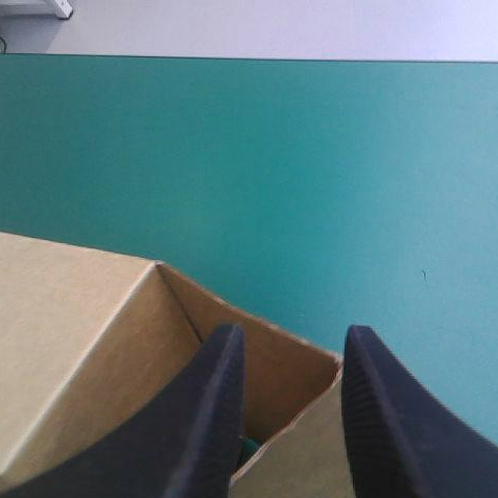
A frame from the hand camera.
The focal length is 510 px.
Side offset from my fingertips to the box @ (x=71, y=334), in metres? 0.091 to the left
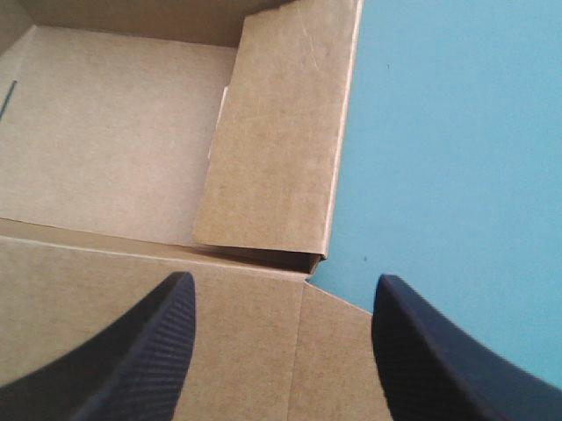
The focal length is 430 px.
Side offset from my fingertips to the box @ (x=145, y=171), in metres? 0.110 to the left
